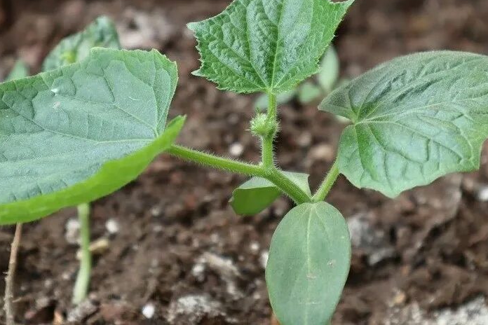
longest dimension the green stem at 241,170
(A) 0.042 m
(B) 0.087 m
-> (A)
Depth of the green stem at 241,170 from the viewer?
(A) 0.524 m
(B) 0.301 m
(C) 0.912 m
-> (B)
